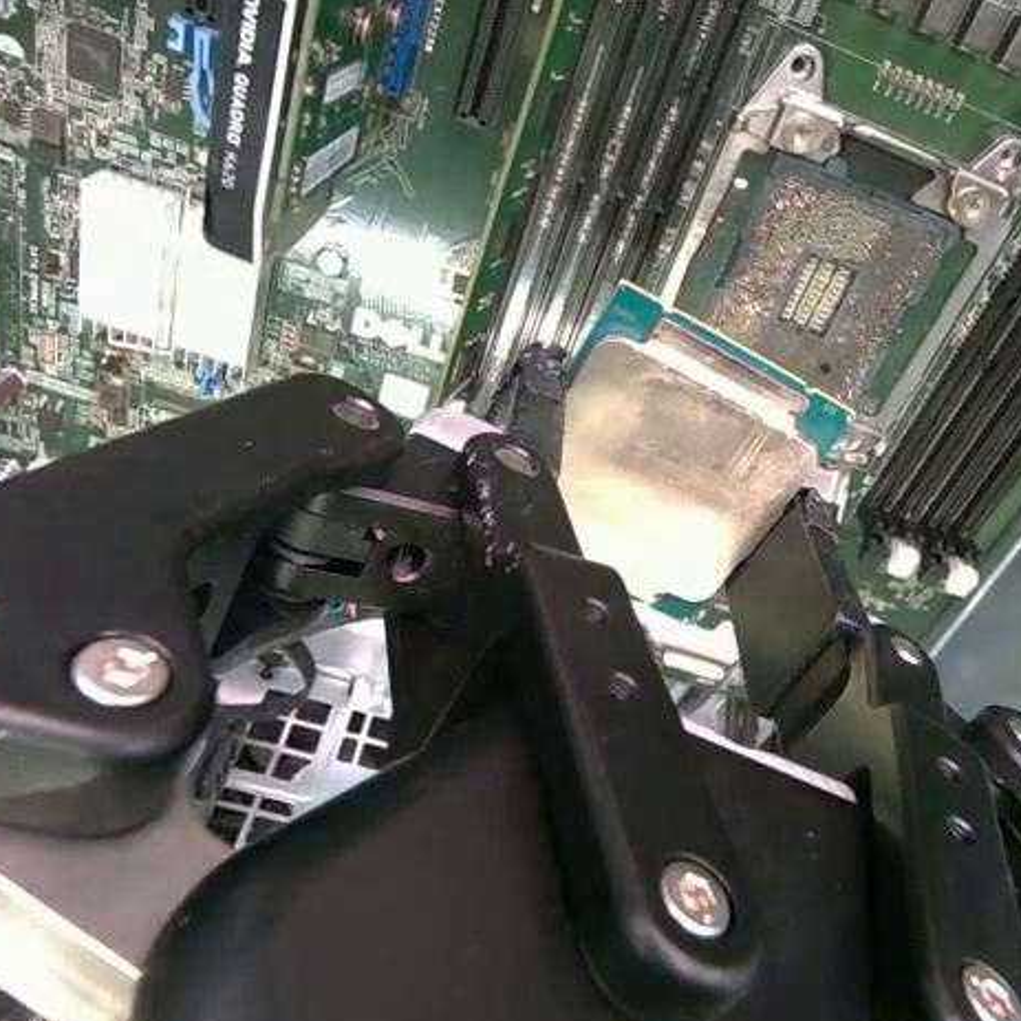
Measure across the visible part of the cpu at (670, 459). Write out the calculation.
Real span ~ 4.2 cm
Edge pixels: (565, 399), (776, 520)
Apparent span = sqrt((776 - 565)**2 + (520 - 399)**2) = 243 px
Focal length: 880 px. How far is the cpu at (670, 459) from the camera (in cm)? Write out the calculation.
Distance from the camera = focal length * real span / apparent span = 880 * 4.2 / 243 = 15.2 cm
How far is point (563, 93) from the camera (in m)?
0.195
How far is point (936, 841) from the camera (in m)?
0.081
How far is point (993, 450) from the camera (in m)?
0.251
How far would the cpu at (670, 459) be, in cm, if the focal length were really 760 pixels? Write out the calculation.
Distance from the camera = focal length * real span / apparent span = 760 * 4.2 / 243 = 13.1 cm
